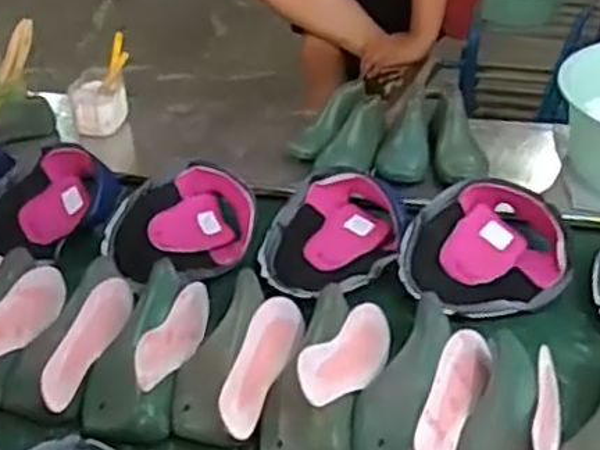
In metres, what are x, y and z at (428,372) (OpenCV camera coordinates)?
(0.123, 0.146, 0.792)

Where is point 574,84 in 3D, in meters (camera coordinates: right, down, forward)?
(0.381, -0.198, 1.177)

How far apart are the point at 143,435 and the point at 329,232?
0.39 m

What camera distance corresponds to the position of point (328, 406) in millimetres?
764

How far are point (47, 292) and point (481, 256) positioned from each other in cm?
54.2

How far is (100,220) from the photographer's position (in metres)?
1.05

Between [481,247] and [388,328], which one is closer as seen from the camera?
[388,328]

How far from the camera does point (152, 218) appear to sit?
1.03 meters

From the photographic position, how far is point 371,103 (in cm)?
120.9

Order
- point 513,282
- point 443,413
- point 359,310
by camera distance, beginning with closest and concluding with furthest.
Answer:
1. point 443,413
2. point 359,310
3. point 513,282

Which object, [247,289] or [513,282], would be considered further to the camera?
[513,282]

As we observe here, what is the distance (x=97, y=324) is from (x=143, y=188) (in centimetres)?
23.5

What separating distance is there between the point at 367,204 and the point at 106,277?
0.39 meters

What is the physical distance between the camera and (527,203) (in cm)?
104.0

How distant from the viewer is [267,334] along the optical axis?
2.822ft

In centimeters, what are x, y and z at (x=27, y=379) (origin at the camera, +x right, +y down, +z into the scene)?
(-29.7, 16.9, 81.5)

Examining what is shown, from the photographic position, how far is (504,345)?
84.5 cm

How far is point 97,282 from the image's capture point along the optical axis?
895 mm

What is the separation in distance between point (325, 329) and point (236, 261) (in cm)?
20.0

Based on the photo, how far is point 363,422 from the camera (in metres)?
0.79

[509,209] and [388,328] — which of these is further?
[509,209]

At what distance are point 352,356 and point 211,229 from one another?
0.31 meters

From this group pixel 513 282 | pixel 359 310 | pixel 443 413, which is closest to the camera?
pixel 443 413
